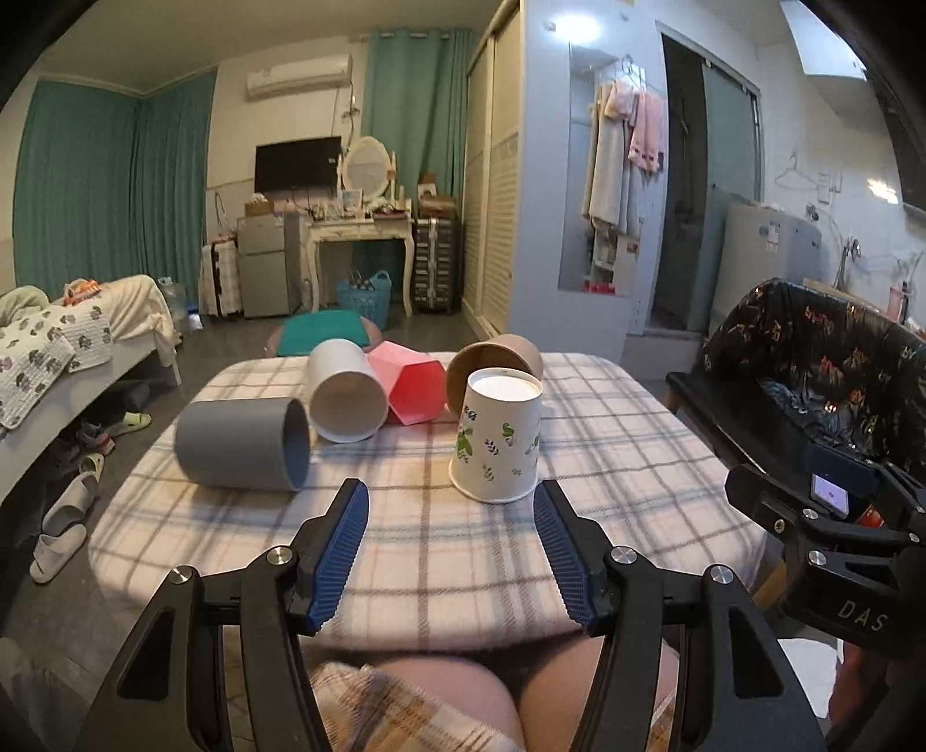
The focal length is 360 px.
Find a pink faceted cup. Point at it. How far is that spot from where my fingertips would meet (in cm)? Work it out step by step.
Where the fingertips would meet: pixel (449, 489), depth ≈ 13.1 cm
Pink faceted cup: pixel (410, 389), depth ≈ 32.5 cm
Ahead = object depth − fingertip depth = 32.5 − 13.1 = 19.4 cm
Right of the fingertips ≈ -3.6 cm
Down from the fingertips ≈ -4.1 cm
Total distance = √(ahead² + right² + down²) = √(19.4² + (-3.6)² + (-4.1)²) = 20.2 cm
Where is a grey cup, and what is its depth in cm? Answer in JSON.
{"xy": [243, 444], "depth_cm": 21.1}
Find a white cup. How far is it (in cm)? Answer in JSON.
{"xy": [346, 400], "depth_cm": 30.0}
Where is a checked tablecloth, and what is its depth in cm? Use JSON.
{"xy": [608, 440], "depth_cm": 32.4}
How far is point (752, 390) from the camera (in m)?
0.63
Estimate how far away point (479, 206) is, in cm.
201.8
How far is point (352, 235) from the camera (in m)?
2.21
